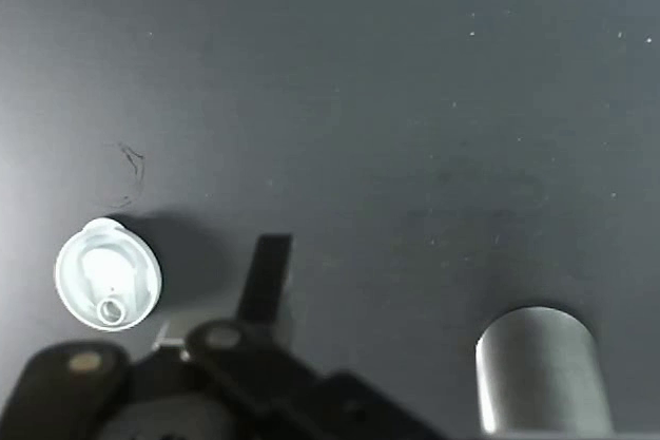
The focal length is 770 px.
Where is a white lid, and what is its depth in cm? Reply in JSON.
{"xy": [107, 274], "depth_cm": 62.6}
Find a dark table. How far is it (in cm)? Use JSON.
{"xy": [368, 8], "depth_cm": 55.1}
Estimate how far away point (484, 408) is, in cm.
54.6
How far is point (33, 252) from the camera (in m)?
0.652
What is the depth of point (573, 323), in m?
0.594
